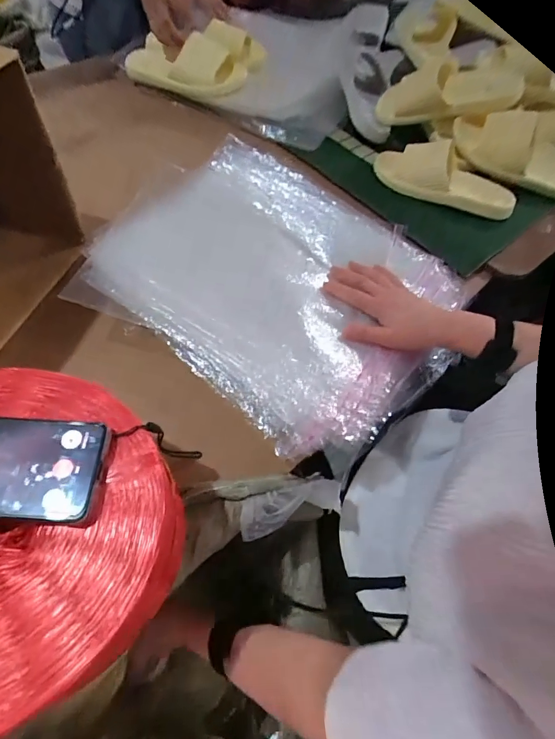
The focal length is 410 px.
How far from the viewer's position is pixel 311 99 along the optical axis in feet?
2.61

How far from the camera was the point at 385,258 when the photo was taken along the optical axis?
613 millimetres

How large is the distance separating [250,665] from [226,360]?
0.32m

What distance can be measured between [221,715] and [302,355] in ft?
1.93

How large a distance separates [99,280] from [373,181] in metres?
0.52

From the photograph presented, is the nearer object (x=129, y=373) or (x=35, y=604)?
(x=35, y=604)

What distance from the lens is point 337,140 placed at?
836 mm

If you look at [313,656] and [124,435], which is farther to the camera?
[313,656]

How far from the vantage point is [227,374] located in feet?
1.56

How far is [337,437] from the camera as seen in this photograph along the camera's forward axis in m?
0.45

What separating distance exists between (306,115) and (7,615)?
2.942ft

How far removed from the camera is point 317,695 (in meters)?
0.39

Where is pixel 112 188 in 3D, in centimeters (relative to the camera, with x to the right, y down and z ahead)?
(-33.6, -36.9, 82.6)

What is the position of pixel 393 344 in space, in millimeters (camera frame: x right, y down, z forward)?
(152, -33, 533)

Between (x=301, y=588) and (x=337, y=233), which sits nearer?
(x=301, y=588)

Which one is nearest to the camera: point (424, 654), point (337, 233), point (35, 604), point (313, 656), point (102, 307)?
point (35, 604)

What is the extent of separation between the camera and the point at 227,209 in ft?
2.02

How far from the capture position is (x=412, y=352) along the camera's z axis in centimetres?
54.7

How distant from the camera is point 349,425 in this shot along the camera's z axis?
17.81 inches

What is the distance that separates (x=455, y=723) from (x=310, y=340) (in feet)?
1.21

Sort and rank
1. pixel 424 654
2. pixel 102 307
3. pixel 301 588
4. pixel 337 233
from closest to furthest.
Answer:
1. pixel 424 654
2. pixel 102 307
3. pixel 301 588
4. pixel 337 233

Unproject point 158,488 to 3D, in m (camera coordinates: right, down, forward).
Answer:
(-0.095, 0.095, 0.323)

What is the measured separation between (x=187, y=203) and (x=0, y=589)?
1.702ft
